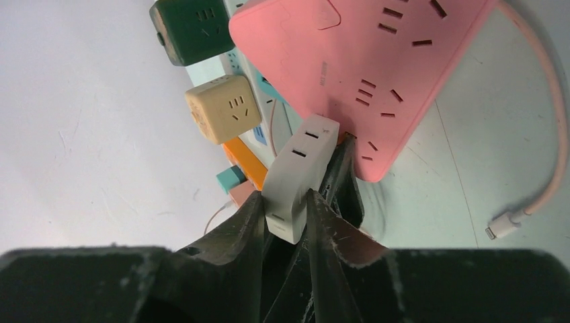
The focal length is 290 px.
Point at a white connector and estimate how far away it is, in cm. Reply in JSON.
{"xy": [296, 173], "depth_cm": 12.9}
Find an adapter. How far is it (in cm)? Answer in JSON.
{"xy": [222, 104], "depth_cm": 28.7}
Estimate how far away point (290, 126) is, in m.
0.334
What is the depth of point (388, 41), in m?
0.117
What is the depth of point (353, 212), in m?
0.205
